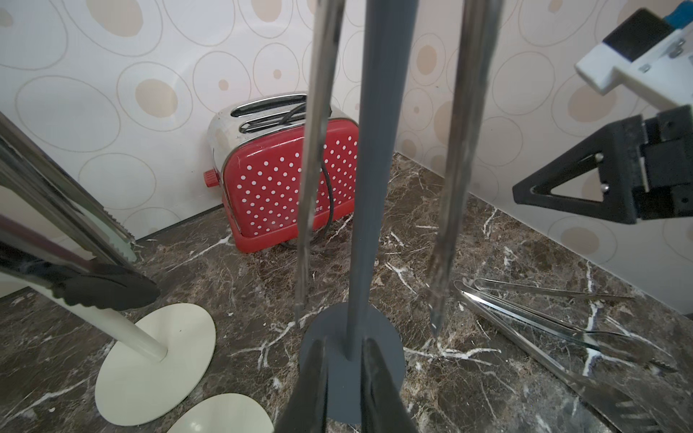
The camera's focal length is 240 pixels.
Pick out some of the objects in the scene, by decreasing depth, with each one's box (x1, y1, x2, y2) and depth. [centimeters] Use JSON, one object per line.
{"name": "red polka dot toaster", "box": [204, 93, 358, 253], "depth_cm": 34.0}
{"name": "metal tongs", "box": [453, 279, 677, 372], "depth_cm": 33.3}
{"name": "white round base", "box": [95, 303, 216, 426], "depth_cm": 29.6}
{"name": "gray metal stand", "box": [300, 0, 418, 424], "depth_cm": 8.6}

